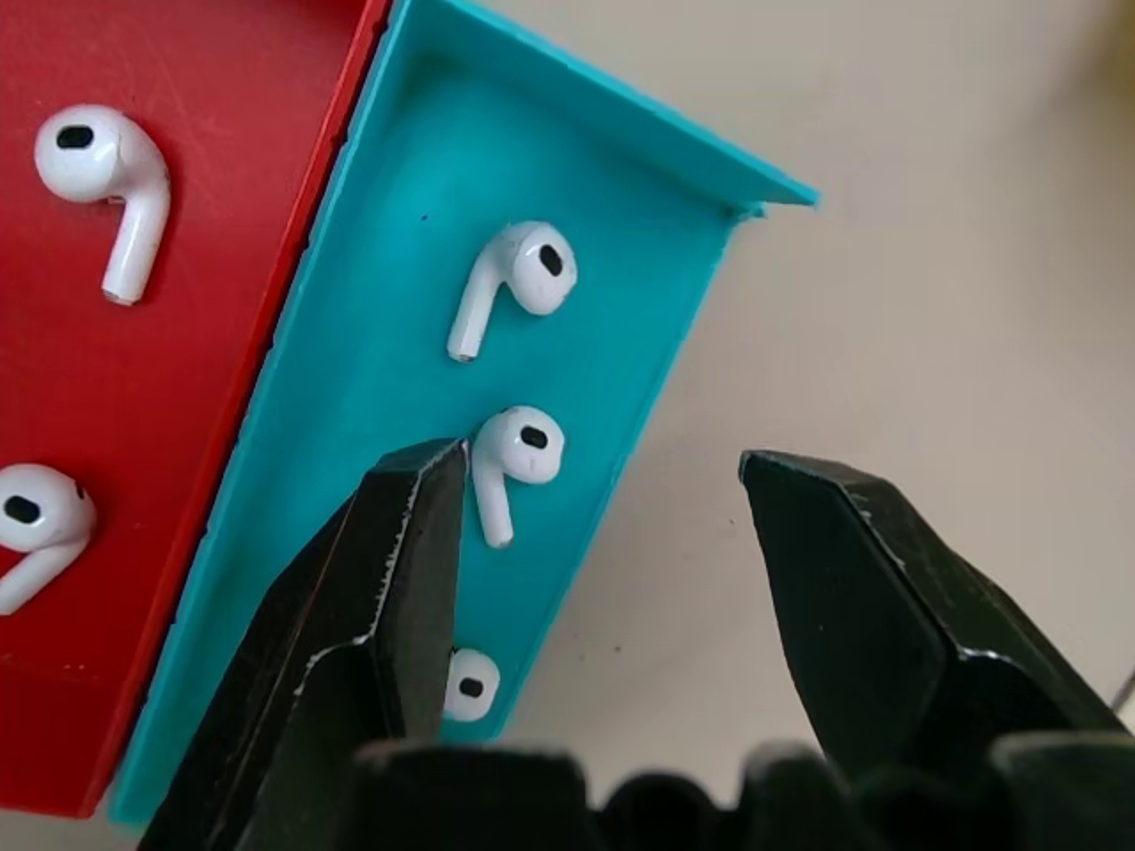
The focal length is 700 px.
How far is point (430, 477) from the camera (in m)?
0.083
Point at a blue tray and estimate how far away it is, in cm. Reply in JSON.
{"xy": [483, 132], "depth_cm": 12.9}
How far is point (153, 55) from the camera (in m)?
0.116
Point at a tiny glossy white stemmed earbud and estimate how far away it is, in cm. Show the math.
Location: (518, 444)
Endpoints: (479, 507), (546, 413)
Apparent size = √((546 - 479)² + (507 - 413)²) = 115 px
Physical size ≈ 2.4 cm
Distance from the camera = focal length · physical size / apparent size = 700 · 2.4 / 115 = 14.6 cm
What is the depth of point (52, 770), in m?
0.122
